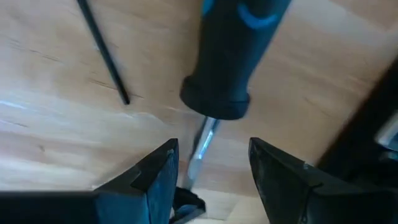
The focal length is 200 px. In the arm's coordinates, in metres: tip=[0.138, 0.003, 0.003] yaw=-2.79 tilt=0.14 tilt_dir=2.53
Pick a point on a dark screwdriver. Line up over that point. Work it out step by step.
Dark screwdriver: pixel (239, 46)
Where the gripper would land: (213, 131)
Offset right in the picture ≈ 0.006 m
Offset up in the picture ≈ 0.052 m
Picture right, in the arm's axes = (cos(yaw), sin(yaw)) = (cos(-2.79), sin(-2.79)) = (-0.939, -0.344)
Picture up, in the arm's axes = (-sin(yaw), cos(yaw)) = (0.344, -0.939)
Move = offset right × picture right + offset up × picture up = 0.006 × (-0.939, -0.344) + 0.052 × (0.344, -0.939) = (0.012, -0.051) m
New position = tip + move = (0.138, 0.003) + (0.012, -0.051) = (0.150, -0.048) m
Length of the move = √(0.012² + (-0.051)²) = 0.052 m
Already lined up (within 0.02 m)? 0.052 ≥ 0.02, so no
